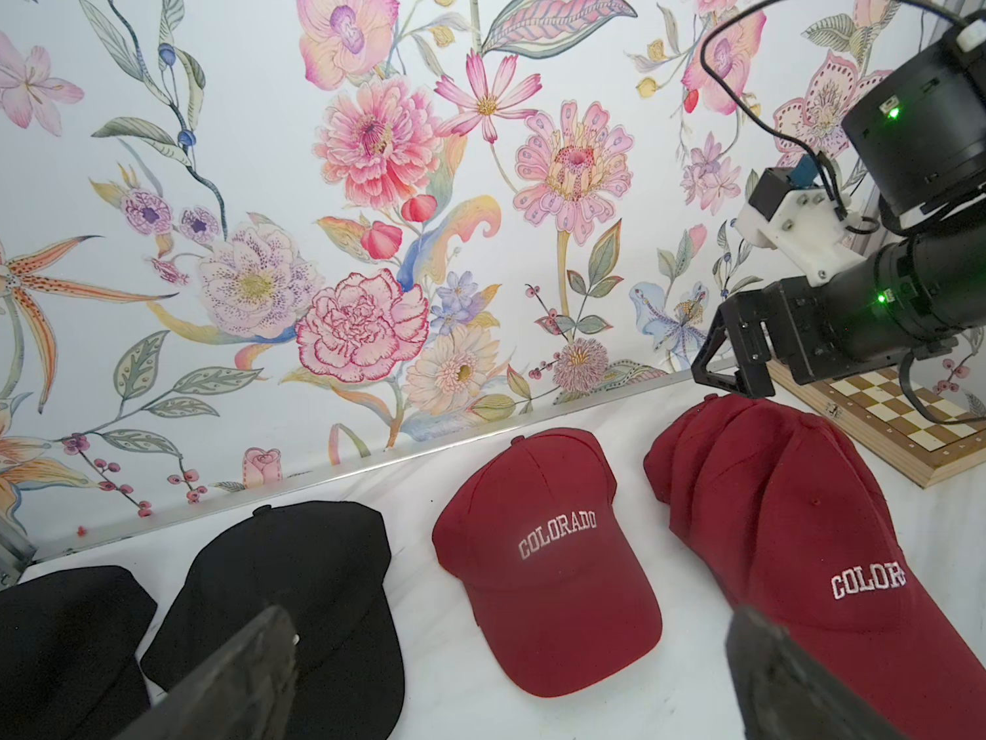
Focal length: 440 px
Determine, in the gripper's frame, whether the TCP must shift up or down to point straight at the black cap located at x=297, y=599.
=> down
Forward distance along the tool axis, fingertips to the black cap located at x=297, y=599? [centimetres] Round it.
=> 18
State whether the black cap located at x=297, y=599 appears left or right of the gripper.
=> left
